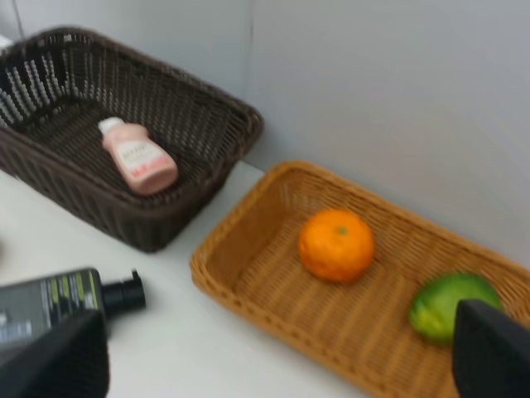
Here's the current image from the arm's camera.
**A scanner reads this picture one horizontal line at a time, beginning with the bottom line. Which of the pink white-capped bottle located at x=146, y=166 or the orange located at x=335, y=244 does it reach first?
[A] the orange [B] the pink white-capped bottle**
A

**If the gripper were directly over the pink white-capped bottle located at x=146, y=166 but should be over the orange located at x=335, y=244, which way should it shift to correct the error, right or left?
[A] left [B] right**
B

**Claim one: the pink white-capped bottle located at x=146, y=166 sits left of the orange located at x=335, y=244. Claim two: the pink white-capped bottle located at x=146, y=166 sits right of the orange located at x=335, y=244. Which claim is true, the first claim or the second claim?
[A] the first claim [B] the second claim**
A

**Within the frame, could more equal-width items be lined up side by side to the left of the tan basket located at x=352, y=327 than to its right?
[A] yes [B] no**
A

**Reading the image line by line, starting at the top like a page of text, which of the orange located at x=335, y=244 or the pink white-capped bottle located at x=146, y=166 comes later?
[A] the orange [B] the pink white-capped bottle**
A

